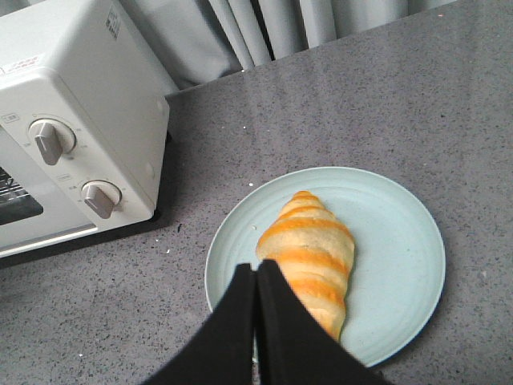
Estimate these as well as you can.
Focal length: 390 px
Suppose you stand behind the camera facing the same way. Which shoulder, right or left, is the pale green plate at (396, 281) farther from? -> left
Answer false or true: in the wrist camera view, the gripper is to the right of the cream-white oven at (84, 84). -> true
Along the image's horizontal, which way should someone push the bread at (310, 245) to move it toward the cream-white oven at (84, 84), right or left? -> left
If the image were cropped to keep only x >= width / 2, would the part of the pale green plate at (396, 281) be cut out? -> no
